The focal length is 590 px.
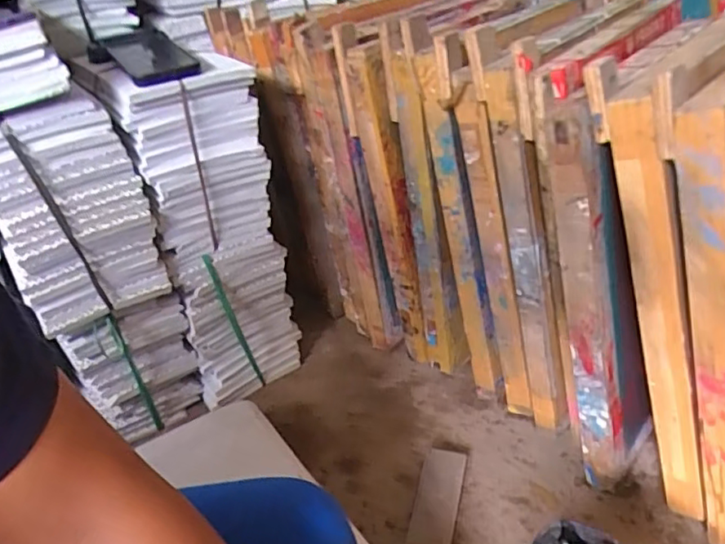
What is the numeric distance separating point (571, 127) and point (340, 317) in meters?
0.56

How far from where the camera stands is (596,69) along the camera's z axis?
0.49m

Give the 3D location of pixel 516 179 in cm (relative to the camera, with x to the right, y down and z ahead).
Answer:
(16.3, -9.8, 62.4)

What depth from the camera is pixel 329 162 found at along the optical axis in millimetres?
815

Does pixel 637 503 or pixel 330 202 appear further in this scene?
pixel 330 202

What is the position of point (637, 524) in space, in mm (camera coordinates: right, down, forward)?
(312, 287, 668)

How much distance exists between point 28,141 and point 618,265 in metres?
0.60

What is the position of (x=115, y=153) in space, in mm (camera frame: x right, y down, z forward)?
(-275, -131, 654)

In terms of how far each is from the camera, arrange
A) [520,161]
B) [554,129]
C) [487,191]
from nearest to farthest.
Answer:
[554,129]
[520,161]
[487,191]

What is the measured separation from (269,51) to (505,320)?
47.0 centimetres

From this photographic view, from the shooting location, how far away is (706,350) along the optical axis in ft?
1.73

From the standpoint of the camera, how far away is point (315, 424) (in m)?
0.83

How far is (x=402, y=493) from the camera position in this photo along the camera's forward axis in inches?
28.56

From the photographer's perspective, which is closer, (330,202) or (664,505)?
(664,505)

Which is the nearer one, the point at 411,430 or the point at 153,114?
the point at 153,114

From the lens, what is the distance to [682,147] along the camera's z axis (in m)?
0.47

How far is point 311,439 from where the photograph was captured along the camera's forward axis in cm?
80.4

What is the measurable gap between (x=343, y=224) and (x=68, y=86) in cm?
39.2

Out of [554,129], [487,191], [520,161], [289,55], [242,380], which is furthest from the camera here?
[242,380]

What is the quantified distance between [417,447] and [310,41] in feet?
1.74

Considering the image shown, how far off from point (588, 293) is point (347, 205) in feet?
1.18

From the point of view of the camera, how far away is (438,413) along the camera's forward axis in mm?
829

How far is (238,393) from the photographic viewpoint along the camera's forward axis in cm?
86.3
